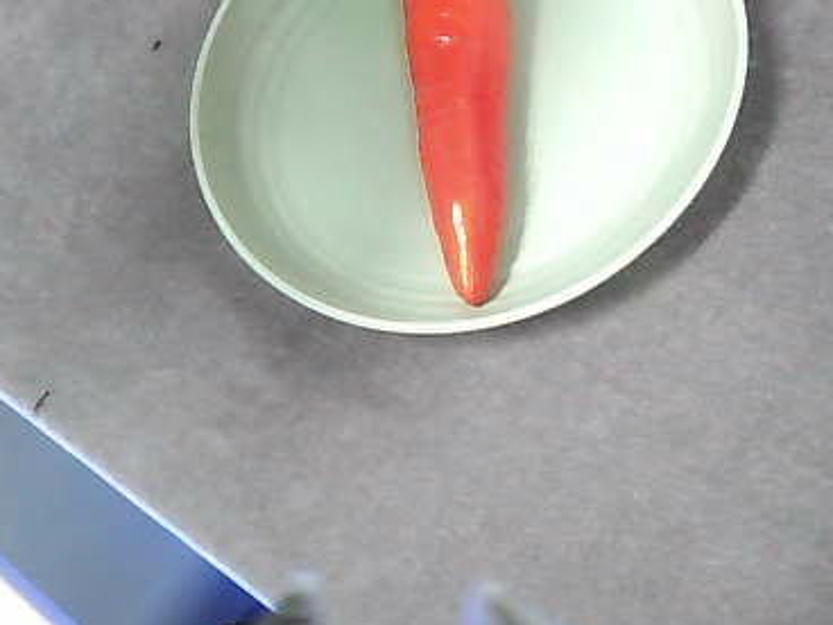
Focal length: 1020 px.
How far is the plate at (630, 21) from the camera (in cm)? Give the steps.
Real span ~ 19.7 cm
Edge pixels: (191, 103), (739, 103)
Apparent span = 739 - 191 = 548 px
Distance from the camera = focal length * real span / apparent span = 1020 * 19.7 / 548 = 36.7 cm
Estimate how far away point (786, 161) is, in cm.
34.8
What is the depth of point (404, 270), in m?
0.371
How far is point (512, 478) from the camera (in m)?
0.340
